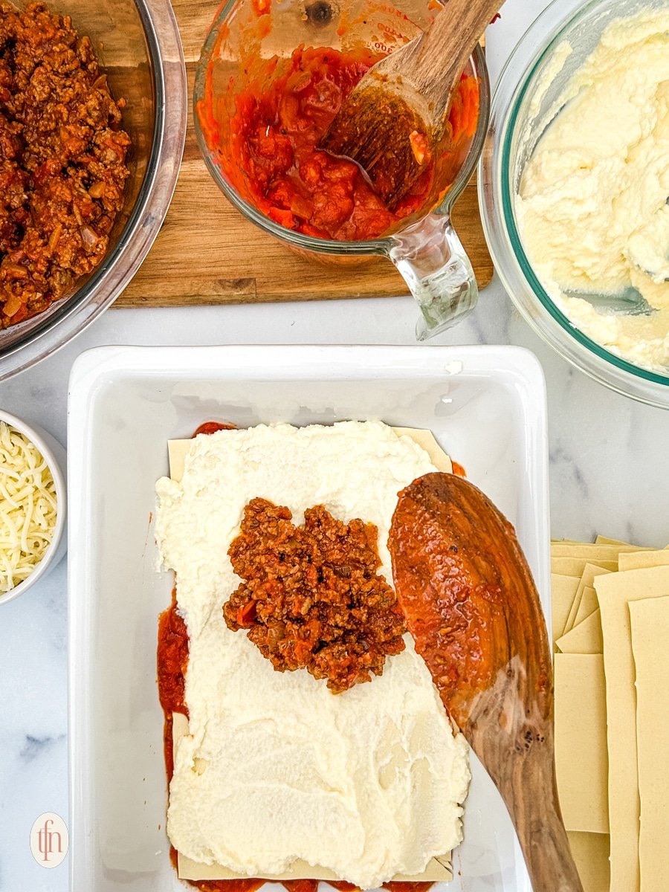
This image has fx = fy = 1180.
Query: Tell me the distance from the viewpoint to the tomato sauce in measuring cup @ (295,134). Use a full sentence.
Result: In this image, the depth of the tomato sauce in measuring cup @ (295,134) is roughly 59.7 centimeters.
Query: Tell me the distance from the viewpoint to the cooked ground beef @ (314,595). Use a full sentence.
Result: In this image, the depth of the cooked ground beef @ (314,595) is roughly 58.0 centimeters.
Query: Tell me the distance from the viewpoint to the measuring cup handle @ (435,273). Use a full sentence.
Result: In this image, the depth of the measuring cup handle @ (435,273) is roughly 53.7 centimeters.
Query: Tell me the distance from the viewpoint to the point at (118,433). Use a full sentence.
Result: In this image, the depth of the point at (118,433) is roughly 59.5 centimeters.
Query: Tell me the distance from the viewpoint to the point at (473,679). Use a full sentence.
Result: In this image, the depth of the point at (473,679) is roughly 49.9 centimeters.
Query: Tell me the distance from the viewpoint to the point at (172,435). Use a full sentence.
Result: In this image, the depth of the point at (172,435) is roughly 62.4 centimeters.
